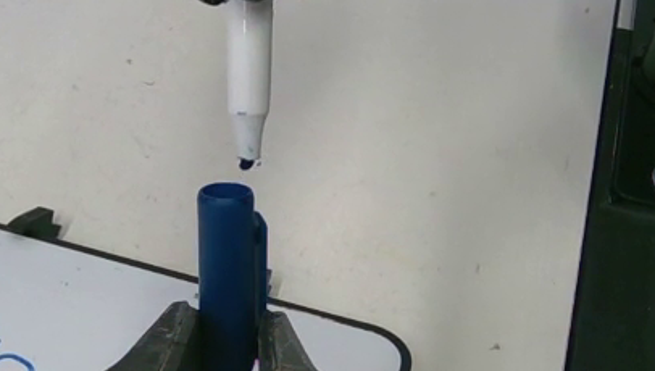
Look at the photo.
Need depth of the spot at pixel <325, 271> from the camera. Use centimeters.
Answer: 43.3 cm
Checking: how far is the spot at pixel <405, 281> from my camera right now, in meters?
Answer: 0.429 m
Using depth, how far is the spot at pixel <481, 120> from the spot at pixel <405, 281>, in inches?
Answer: 5.2 in
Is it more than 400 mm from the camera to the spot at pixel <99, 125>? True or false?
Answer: True
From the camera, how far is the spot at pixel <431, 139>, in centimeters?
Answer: 48.3 cm
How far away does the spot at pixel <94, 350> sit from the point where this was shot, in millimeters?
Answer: 337 mm
